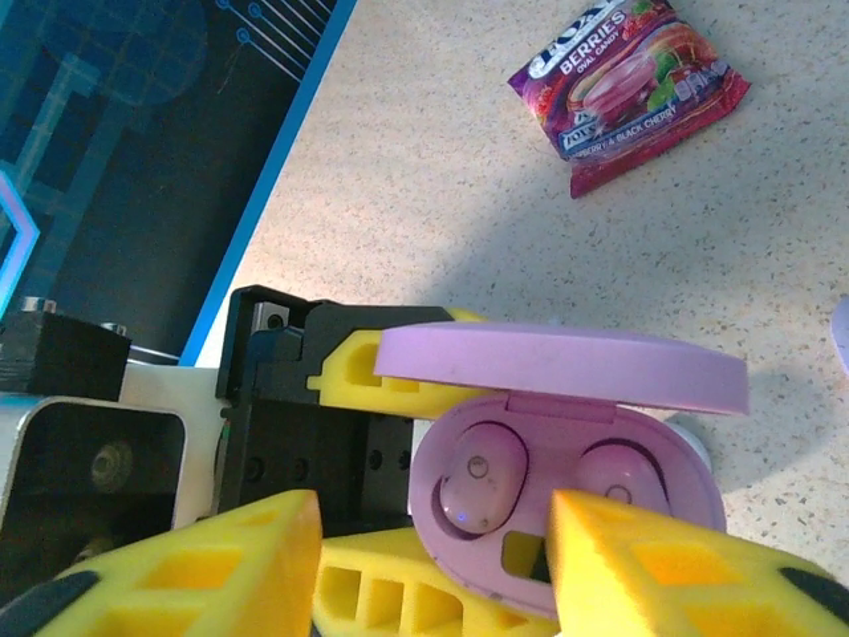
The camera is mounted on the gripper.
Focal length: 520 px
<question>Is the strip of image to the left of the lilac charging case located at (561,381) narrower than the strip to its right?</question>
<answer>No.</answer>
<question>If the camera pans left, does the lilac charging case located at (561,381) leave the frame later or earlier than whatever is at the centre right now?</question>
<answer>Earlier.</answer>
